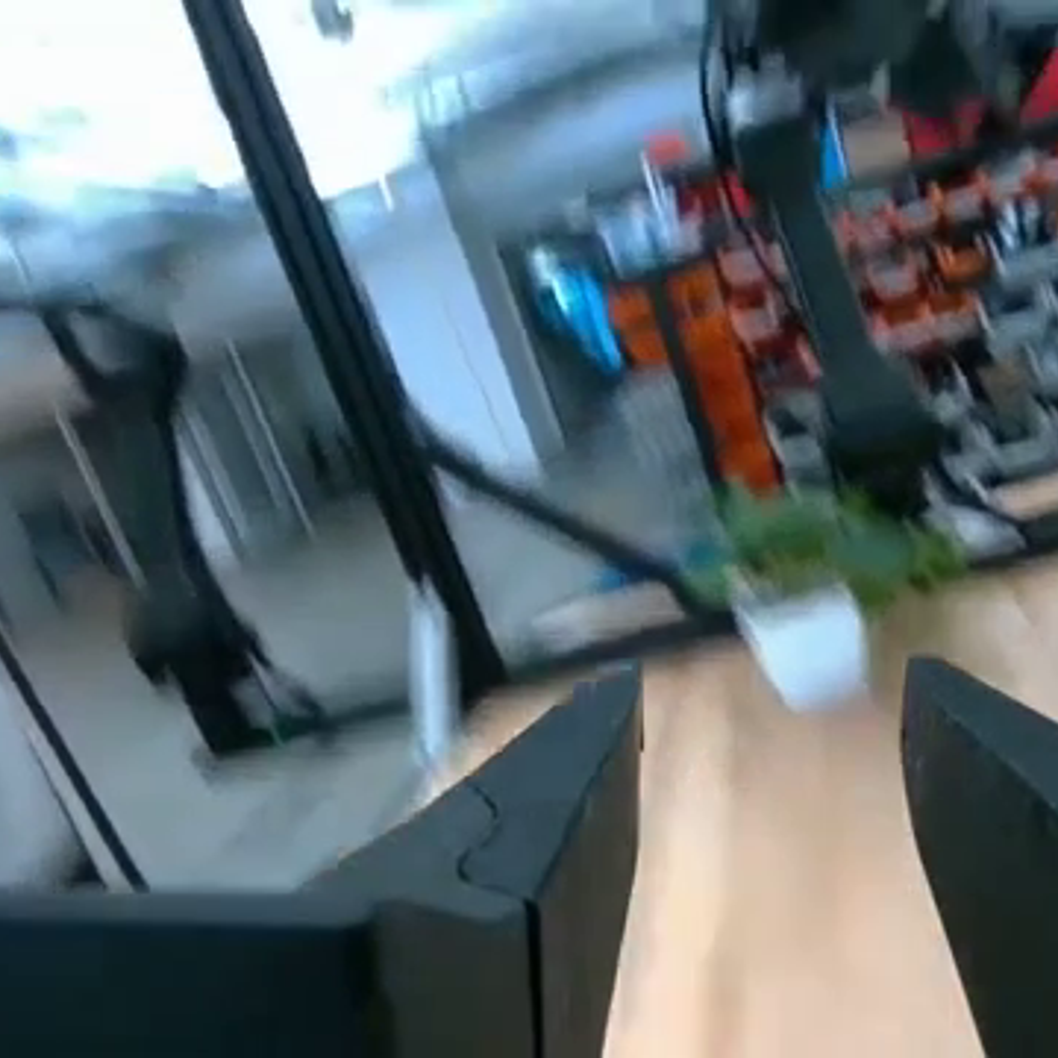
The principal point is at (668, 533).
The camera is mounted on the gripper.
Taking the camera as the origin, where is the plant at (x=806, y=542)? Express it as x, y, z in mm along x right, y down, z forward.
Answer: [80, 4, 566]
